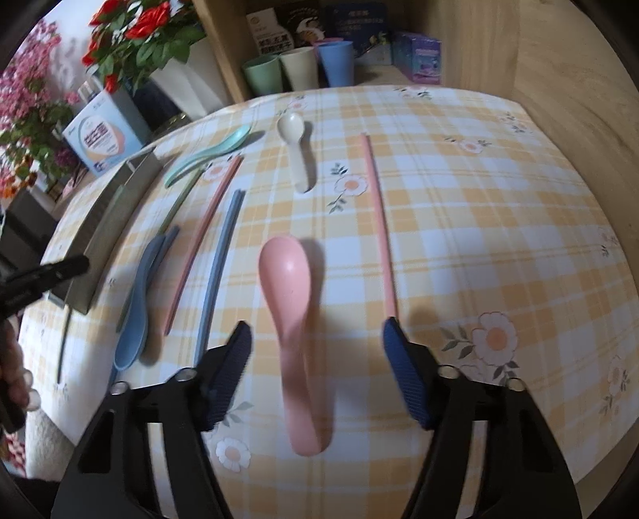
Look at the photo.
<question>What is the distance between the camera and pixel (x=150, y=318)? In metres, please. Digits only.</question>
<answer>0.185</answer>
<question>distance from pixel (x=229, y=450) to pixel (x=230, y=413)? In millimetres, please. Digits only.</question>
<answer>27</answer>
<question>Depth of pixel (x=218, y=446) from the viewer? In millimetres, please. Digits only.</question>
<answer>123</answer>
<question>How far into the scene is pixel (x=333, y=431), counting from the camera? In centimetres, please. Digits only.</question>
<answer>12.2</answer>
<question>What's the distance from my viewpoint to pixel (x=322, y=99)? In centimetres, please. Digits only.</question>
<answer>33.6</answer>
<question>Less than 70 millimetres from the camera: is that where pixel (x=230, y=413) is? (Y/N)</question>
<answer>N</answer>
